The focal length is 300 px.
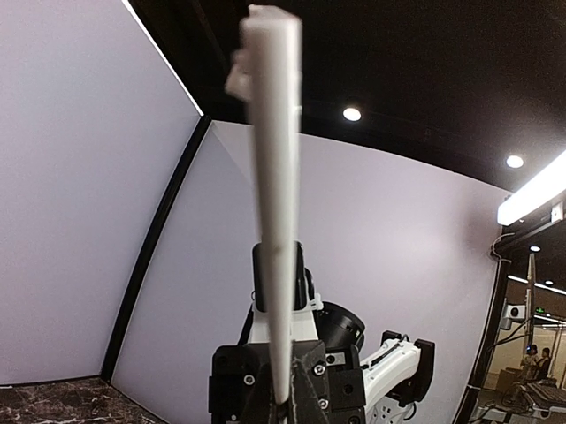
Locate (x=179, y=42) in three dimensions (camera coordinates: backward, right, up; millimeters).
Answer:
(-2303, -843, 1504)

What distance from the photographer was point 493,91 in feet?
5.100

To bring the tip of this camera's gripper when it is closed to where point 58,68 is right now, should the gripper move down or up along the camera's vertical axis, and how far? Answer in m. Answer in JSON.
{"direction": "up", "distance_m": 0.352}

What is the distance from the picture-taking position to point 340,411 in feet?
0.524

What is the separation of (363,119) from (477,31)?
49.77 inches

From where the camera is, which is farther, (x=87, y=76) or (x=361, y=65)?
(x=361, y=65)

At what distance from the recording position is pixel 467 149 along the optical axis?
7.031ft

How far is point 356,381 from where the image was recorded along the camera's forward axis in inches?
6.97

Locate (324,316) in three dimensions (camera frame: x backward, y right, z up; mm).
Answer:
(-273, 46, -98)

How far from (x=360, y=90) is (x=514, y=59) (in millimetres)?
1194

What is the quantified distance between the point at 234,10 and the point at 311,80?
0.851 meters

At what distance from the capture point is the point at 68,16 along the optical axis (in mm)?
431

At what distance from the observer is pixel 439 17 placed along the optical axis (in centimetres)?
132.5

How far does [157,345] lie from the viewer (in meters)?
0.813

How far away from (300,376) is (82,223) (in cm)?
75.1

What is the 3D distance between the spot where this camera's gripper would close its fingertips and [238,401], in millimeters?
117

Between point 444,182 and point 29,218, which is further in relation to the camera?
point 444,182

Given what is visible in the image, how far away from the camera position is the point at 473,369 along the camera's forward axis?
599 mm

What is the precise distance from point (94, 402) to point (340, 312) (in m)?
0.732

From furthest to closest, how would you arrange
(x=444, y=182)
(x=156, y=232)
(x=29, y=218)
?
1. (x=156, y=232)
2. (x=444, y=182)
3. (x=29, y=218)

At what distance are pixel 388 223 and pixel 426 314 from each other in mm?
263

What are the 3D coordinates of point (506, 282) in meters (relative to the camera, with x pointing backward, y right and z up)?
(-0.635, 0.616, -0.184)

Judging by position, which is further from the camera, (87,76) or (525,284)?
(525,284)

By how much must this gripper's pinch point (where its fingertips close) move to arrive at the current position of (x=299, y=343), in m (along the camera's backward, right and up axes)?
(-0.073, 0.011, -0.021)

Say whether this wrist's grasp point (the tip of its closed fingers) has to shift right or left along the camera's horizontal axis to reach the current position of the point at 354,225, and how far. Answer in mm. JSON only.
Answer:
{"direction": "right", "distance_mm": 209}

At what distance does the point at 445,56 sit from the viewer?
1.553 metres

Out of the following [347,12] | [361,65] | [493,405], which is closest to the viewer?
[493,405]
